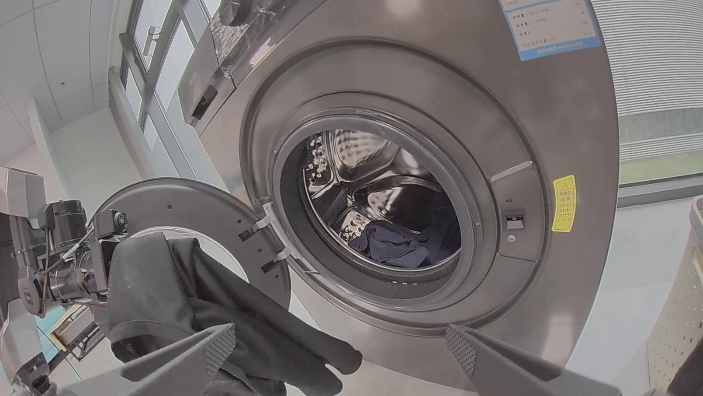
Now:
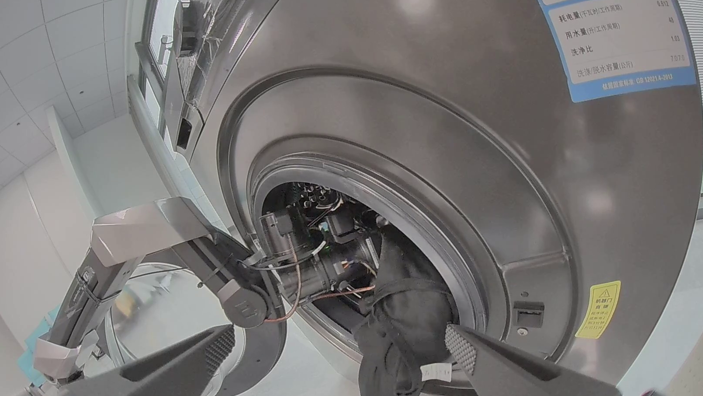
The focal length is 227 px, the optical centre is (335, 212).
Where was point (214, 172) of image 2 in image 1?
[235, 135]
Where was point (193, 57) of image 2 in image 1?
[242, 27]
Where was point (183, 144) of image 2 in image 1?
[199, 113]
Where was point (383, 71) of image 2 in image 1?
[410, 44]
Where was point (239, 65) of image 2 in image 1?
[290, 35]
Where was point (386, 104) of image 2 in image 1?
[410, 65]
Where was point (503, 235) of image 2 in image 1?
[488, 151]
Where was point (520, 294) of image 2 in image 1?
[505, 200]
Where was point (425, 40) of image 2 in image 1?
[438, 27]
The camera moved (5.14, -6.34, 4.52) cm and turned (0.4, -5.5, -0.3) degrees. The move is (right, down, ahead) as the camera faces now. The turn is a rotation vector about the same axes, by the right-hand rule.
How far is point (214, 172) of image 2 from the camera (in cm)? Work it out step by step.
Match in image 1: (235, 135)
Lens distortion: too large to triangulate
Depth by eye: about 32.2 cm
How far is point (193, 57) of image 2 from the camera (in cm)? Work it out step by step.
Match in image 1: (242, 27)
Lens distortion: too large to triangulate
Depth by eye: about 17.6 cm
